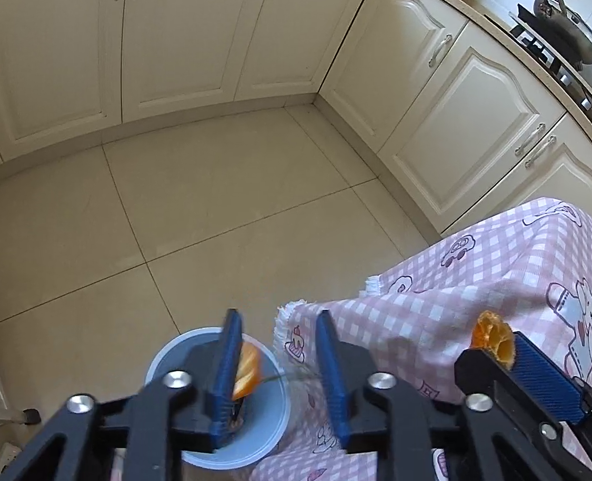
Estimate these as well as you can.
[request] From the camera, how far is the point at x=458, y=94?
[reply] Approximately 89.3 centimetres
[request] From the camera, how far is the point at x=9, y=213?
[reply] Approximately 69.6 centimetres
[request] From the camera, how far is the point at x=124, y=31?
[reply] Approximately 64.4 centimetres
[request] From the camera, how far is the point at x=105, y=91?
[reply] Approximately 77.2 centimetres
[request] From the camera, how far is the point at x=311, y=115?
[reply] Approximately 139.6 centimetres
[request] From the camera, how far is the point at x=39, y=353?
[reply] Approximately 57.8 centimetres
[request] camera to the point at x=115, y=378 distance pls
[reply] Approximately 63.5 centimetres
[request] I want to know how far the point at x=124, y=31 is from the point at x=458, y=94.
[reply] Approximately 101.8 centimetres
